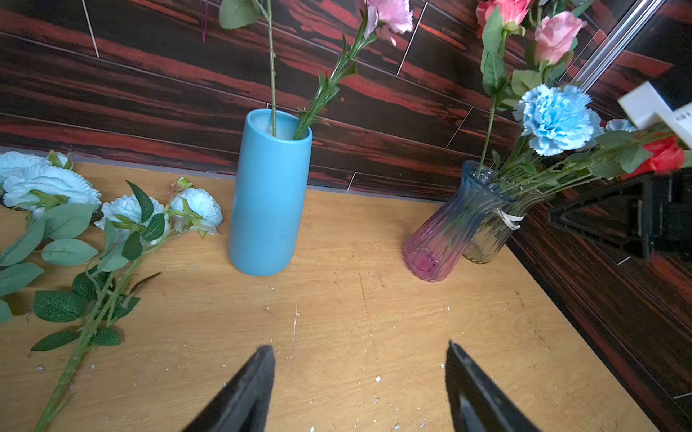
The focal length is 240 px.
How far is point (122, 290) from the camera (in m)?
0.284
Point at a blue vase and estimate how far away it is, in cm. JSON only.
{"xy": [275, 159], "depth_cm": 26.1}
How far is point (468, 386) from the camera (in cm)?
7.5
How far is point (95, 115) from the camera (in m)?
0.375
